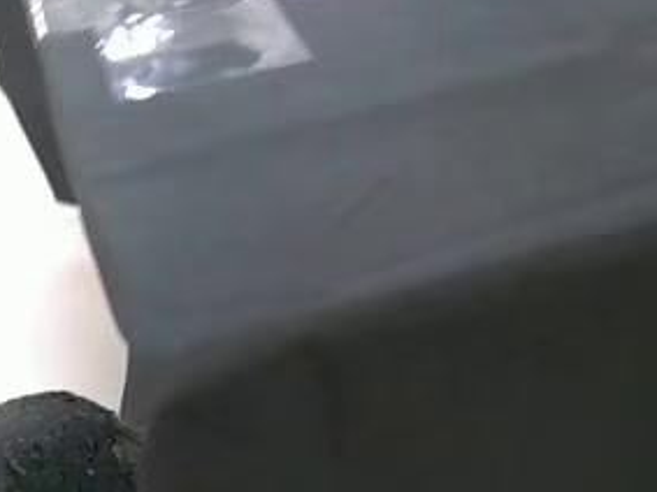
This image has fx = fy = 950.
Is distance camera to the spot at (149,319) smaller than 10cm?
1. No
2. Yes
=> 1
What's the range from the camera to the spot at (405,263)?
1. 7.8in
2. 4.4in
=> 1
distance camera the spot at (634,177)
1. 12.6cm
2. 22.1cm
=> 2
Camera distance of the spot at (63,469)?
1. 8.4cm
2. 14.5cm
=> 1
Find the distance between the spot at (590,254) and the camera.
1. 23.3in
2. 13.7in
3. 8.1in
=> 3
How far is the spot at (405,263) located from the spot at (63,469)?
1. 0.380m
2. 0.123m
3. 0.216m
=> 2
